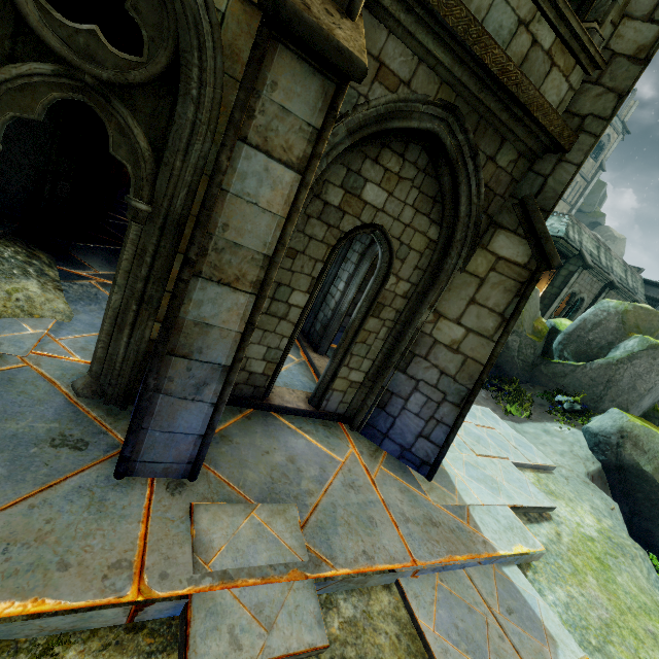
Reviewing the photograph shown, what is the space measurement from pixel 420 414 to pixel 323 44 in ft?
14.9

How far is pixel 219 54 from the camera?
102 inches

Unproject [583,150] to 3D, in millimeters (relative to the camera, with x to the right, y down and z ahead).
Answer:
(3041, -2140, 3947)

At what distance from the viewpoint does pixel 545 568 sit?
4871 millimetres

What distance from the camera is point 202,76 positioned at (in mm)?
2686

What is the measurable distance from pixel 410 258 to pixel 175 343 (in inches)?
125

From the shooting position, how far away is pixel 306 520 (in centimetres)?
348

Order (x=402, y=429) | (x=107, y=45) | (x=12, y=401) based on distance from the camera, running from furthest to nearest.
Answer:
(x=402, y=429)
(x=12, y=401)
(x=107, y=45)

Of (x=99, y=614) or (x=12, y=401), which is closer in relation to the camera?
(x=99, y=614)

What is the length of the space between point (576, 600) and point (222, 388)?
5.65 m

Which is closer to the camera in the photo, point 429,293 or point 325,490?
point 325,490

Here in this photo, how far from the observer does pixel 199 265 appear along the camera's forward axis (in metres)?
2.63

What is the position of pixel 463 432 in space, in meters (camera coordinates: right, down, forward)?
(3.02, 2.33, 7.41)

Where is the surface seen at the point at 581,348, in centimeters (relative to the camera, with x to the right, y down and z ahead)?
(919, 70, 1203)

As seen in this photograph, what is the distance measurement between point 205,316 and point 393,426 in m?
3.61

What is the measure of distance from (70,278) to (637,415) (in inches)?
640

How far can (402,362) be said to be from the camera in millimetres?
5055

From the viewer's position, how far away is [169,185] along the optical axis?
2.93m

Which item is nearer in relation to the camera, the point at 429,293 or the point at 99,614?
the point at 99,614

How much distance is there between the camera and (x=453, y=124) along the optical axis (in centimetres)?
365

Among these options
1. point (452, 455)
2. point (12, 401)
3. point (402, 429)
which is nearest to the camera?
point (12, 401)

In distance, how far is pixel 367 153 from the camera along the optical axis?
3713 mm

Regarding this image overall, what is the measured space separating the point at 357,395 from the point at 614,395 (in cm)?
1024
